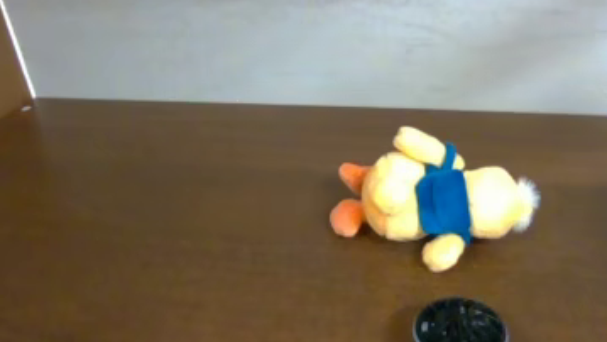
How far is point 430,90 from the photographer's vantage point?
59.5 centimetres

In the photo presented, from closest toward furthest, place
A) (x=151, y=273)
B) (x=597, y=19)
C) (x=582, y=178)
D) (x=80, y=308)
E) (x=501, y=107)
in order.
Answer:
(x=80, y=308) → (x=151, y=273) → (x=582, y=178) → (x=597, y=19) → (x=501, y=107)

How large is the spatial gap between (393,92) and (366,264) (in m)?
0.278

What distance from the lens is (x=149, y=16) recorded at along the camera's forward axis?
640 millimetres

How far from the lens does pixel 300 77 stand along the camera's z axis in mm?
627

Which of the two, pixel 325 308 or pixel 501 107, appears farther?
pixel 501 107

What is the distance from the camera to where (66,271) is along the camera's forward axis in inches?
16.12

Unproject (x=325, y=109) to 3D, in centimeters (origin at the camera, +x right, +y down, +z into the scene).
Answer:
(2.6, -6.9, 62.9)

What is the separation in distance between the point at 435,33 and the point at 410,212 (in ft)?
0.864

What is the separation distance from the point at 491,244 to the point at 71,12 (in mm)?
537

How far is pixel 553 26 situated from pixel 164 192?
0.401 metres

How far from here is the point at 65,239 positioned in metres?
0.446

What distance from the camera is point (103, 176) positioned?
53.2cm

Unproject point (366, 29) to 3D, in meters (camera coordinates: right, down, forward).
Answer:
(0.066, -0.146, 0.582)

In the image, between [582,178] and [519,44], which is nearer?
[582,178]

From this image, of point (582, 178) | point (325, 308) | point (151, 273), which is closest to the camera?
point (325, 308)

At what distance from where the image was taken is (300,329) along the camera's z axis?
0.334 m

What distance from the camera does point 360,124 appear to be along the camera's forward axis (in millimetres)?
585

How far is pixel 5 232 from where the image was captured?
1.523 ft

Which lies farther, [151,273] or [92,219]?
[92,219]

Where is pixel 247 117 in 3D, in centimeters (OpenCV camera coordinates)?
(-6.0, -5.8, 62.4)

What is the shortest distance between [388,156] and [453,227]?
0.068 meters

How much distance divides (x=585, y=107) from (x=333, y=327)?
1.297 ft
